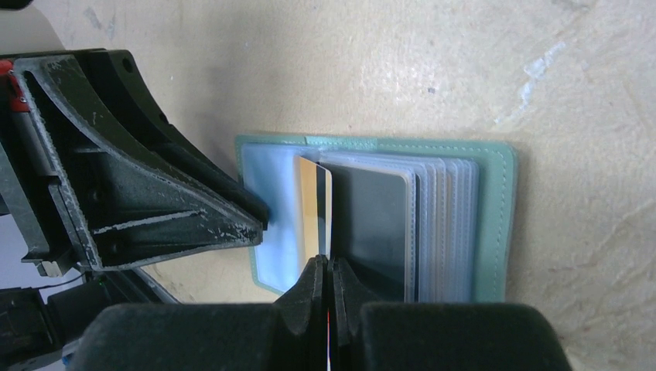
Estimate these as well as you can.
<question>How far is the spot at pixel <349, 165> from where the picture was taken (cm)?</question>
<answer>Around 14 cm</answer>
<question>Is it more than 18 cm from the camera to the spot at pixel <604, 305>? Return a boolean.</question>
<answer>False</answer>
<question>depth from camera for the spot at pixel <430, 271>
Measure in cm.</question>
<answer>Around 13 cm</answer>
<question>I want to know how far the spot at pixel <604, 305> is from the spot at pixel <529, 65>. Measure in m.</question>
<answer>Around 0.08 m</answer>
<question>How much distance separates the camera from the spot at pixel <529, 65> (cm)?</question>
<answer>Around 11 cm</answer>
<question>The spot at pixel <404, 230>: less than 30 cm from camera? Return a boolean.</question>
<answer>True</answer>
